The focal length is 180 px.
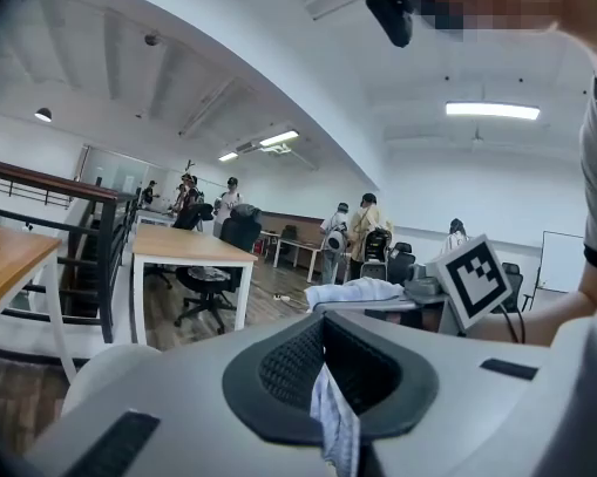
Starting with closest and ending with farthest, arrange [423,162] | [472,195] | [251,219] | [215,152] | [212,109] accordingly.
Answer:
[251,219]
[472,195]
[423,162]
[212,109]
[215,152]

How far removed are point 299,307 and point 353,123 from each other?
2.529 metres

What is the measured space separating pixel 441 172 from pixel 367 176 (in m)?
1.438

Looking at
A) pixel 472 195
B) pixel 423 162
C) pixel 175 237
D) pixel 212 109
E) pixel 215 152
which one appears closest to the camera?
pixel 175 237

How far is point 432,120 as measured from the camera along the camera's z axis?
197.1 cm

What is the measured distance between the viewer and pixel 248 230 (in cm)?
174.2

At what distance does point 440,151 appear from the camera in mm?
2364

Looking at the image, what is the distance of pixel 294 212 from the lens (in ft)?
15.404

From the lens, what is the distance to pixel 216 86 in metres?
2.592

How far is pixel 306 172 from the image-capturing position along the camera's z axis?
178.62 inches

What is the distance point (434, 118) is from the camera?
1.920 meters

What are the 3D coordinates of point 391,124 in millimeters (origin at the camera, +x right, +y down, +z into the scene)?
(1595, -2016, 2487)

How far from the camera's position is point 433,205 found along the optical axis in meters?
2.486

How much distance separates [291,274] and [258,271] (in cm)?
69.3

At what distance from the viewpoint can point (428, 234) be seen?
2.556 meters

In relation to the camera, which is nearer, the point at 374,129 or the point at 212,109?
the point at 374,129

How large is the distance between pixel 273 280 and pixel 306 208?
6.844ft

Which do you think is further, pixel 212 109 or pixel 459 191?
pixel 212 109

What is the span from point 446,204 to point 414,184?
0.679 m

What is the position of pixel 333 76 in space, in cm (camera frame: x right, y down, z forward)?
(34.8, -183.8, 152.0)

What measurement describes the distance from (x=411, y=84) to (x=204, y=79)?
3.534 metres

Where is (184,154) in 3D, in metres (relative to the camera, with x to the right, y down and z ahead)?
(-3.651, -2.582, 4.813)

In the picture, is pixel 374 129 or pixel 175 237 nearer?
pixel 175 237
